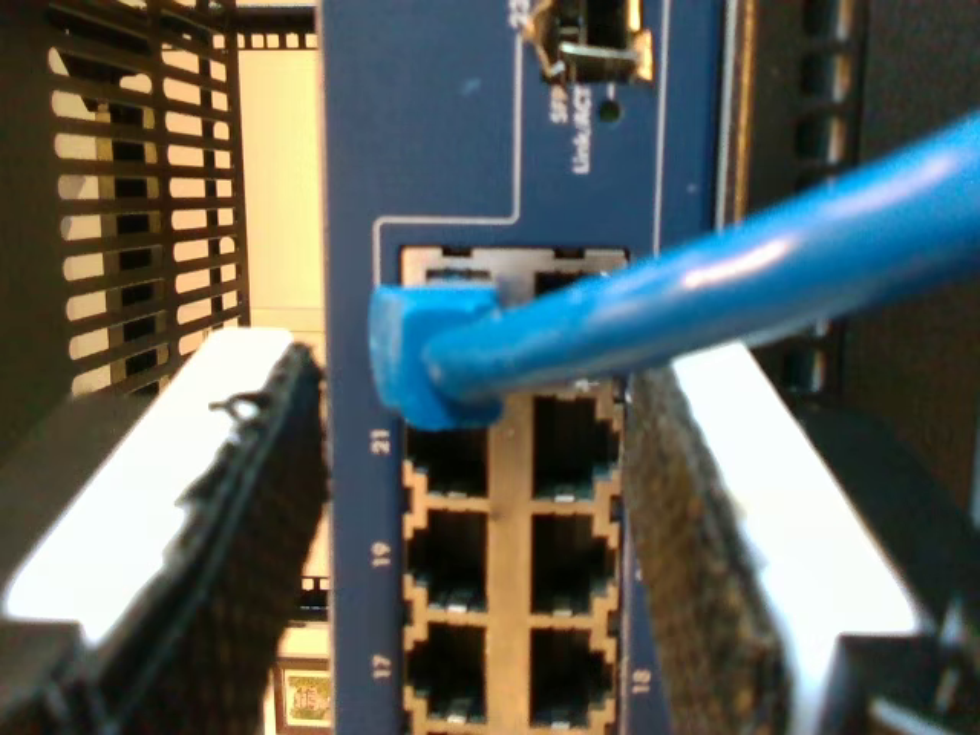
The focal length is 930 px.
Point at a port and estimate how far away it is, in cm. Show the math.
Position in the image: (587, 42)
Opposite edges: (530, 42), (651, 42)
Size in the image = 651 − 530 = 121 px
Real size ≈ 1.3 cm
Distance from the camera = focal length × real size / size in the image = 930 × 1.3 / 121 = 10.0 cm
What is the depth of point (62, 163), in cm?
32.3
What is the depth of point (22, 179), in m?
0.300
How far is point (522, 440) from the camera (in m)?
0.109
